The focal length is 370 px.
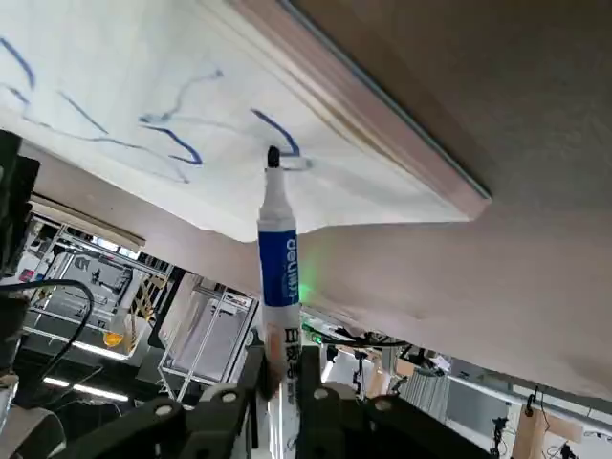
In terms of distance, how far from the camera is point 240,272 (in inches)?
27.31

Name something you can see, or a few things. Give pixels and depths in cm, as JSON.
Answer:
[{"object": "page", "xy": [115, 85], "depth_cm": 12.5}, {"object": "marker", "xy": [278, 269], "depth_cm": 12.5}]

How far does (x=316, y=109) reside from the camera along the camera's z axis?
99 mm

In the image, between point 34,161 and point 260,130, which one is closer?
point 260,130

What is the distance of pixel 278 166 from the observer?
128 mm

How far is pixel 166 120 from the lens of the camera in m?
0.14

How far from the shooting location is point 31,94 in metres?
0.16

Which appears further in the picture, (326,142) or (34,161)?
(34,161)

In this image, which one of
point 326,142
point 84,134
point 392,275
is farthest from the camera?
point 392,275

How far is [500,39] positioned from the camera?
0.236ft

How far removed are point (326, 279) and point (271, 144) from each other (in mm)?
301

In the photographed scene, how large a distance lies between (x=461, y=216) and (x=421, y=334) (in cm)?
46.9

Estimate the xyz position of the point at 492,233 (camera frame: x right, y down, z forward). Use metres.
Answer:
(0.077, 0.001, 0.153)

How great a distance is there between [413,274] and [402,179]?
0.16 m

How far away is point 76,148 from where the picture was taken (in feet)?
0.72

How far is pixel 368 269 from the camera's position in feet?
0.96

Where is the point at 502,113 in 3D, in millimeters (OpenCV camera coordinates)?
(48, -29, 90)

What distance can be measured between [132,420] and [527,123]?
0.420 ft
